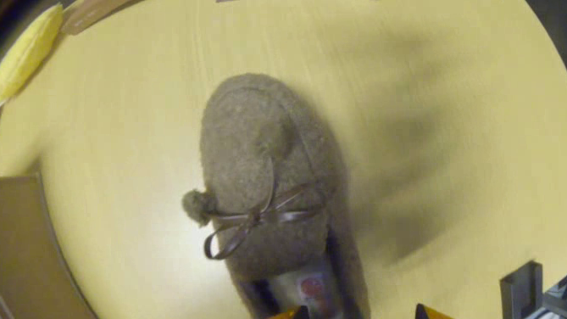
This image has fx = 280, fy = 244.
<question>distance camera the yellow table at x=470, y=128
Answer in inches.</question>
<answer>8.2 in</answer>
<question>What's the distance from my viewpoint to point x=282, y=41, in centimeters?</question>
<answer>23.1 cm</answer>
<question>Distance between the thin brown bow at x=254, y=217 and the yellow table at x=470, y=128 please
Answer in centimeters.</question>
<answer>20.5 cm</answer>
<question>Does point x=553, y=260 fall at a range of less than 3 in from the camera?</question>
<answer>No</answer>
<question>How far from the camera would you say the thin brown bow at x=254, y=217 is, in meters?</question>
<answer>0.136 m</answer>
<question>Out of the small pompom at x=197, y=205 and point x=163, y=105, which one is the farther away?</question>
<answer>Point x=163, y=105</answer>
